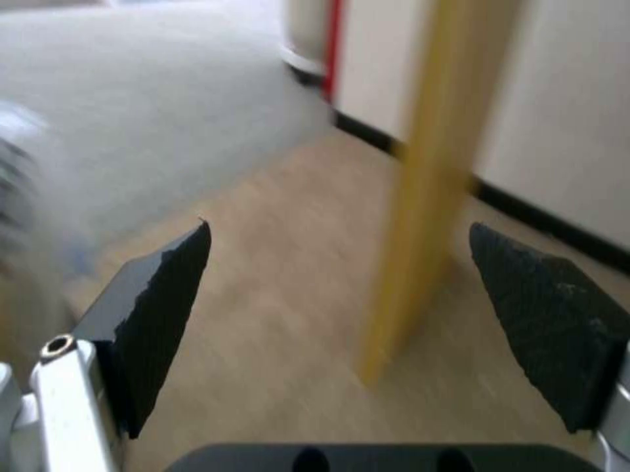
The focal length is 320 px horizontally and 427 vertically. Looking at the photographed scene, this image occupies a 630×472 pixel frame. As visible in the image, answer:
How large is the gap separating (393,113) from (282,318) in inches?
26.89

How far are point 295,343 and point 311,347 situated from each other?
0.102 feet

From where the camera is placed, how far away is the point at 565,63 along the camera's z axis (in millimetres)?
733

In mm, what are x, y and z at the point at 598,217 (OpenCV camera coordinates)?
(706, -40, 780)

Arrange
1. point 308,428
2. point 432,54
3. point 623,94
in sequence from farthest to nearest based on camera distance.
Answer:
point 623,94 > point 308,428 > point 432,54

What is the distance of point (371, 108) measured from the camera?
110.7 centimetres

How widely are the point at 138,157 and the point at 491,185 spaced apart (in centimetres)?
108.1

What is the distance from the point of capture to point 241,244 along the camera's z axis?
2.539 feet

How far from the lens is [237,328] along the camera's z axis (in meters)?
0.623

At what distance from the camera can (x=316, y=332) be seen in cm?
63.2

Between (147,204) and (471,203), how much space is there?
92.9cm

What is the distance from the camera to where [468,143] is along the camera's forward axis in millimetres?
513

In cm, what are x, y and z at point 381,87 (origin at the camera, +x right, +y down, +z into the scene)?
(21.9, -37.8, 105.4)

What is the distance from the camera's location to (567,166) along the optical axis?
791mm

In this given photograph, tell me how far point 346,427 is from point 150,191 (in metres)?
0.717

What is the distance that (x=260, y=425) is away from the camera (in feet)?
1.677

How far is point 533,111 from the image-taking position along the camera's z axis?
2.634 ft

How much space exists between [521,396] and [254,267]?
563 millimetres

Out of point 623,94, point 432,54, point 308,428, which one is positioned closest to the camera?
point 432,54

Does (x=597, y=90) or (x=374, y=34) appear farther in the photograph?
(x=374, y=34)

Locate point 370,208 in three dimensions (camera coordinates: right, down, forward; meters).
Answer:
(0.157, -0.065, 0.916)

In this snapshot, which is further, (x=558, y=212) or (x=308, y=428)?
(x=558, y=212)

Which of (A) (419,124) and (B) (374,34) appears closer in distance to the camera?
(A) (419,124)
